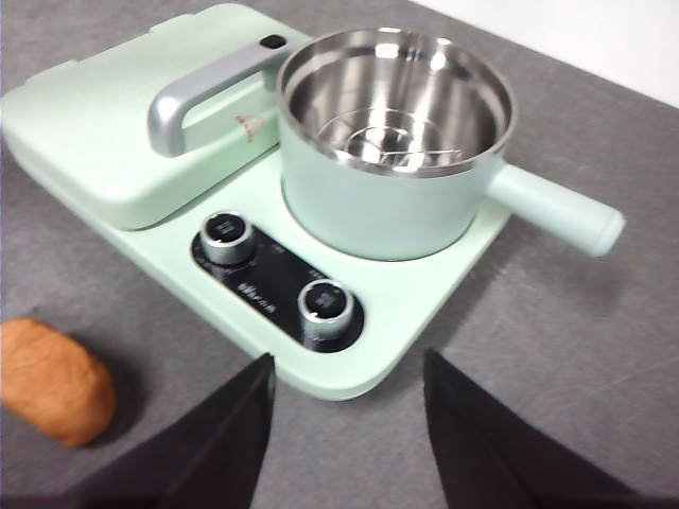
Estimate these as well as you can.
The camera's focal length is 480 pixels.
Operator: Is the separation between the point at (84, 458) and the camera under 0.2 m?
Robot: no
Operator: Not the pixel distance, the real one: how far is the pot seen at (394, 143) from the point at (84, 458)? Use a full sentence.
Robot: The vector from the pot seen at (394, 143) to the point at (84, 458) has a length of 0.295 m.
Operator: Give me the depth of the pot seen at (394, 143). Use a full sentence.
Robot: The pot seen at (394, 143) sits 0.365 m from the camera.
Operator: How far away does the point at (19, 122) sit from the point where this was shot? Use a full sentence.
Robot: The camera sees the point at (19, 122) at a depth of 0.344 m.
